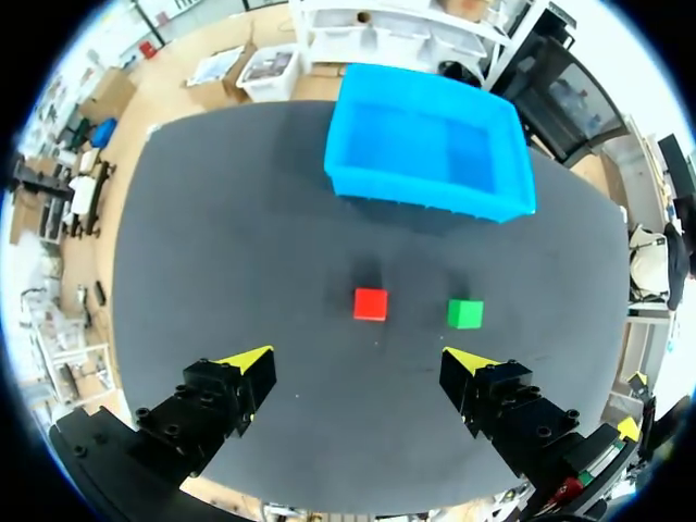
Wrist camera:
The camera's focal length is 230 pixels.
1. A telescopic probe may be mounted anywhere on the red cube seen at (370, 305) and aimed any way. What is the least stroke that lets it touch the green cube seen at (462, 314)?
about 78 mm
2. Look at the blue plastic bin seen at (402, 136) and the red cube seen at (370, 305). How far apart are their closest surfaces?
about 95 mm
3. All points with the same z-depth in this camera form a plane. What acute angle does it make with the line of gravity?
about 85°
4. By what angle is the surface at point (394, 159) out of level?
about 0°
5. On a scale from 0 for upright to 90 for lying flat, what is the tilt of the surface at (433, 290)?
about 90°
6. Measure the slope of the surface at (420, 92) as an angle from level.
about 87°
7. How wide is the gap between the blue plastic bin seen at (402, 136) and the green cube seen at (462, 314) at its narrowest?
about 95 mm
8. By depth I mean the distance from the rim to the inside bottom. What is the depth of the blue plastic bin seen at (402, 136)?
about 69 mm
